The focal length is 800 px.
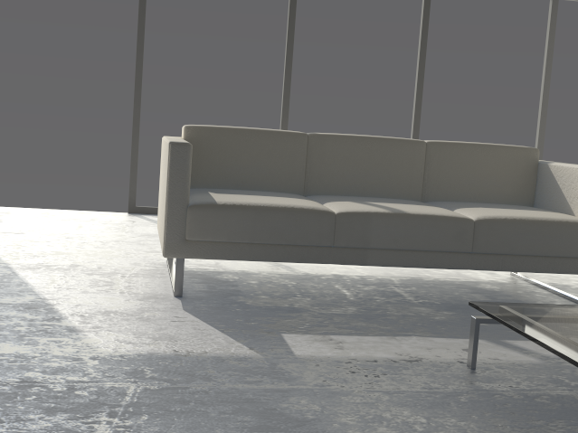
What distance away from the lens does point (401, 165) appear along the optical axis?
376 cm

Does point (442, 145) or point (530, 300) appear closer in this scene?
point (530, 300)

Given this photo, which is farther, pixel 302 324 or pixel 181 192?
pixel 181 192

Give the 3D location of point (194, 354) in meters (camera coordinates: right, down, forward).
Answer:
(-0.27, 0.40, 2.33)

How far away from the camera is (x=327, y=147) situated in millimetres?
3685

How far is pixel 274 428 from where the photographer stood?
182cm

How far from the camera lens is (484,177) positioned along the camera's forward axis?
3.84 meters

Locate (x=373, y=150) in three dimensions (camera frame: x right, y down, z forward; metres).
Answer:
(0.39, -0.31, 3.73)

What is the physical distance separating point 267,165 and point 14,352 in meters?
1.69

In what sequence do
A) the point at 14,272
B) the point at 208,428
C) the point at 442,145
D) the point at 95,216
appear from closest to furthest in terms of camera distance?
1. the point at 208,428
2. the point at 14,272
3. the point at 442,145
4. the point at 95,216

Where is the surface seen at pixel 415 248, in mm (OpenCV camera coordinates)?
(496, 124, 3184)

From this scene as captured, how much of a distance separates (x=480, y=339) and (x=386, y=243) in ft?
1.85

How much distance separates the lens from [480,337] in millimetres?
2800

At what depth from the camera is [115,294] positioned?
3022mm

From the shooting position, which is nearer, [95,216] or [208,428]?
[208,428]

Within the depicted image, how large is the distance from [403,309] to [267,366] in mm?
1008

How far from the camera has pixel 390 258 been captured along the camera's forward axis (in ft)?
10.4

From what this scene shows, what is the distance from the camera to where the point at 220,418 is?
73.0 inches

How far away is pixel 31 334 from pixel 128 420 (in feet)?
2.48

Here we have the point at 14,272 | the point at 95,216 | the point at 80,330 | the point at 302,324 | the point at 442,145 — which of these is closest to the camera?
the point at 80,330

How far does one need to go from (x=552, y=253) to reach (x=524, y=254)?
0.12 metres

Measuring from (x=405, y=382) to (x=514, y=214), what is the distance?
1.33 m

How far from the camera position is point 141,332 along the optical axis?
8.28 ft
